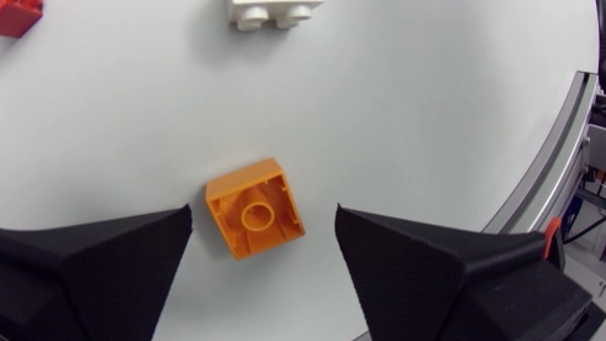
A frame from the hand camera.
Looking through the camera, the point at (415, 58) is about 133 mm away.
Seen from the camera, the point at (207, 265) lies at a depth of 135 mm.
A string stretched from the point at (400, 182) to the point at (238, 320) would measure 127 mm.
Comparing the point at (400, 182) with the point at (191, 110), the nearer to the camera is the point at (191, 110).
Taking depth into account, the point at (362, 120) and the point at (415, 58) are 47 mm apart.
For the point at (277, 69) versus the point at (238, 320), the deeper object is the point at (238, 320).
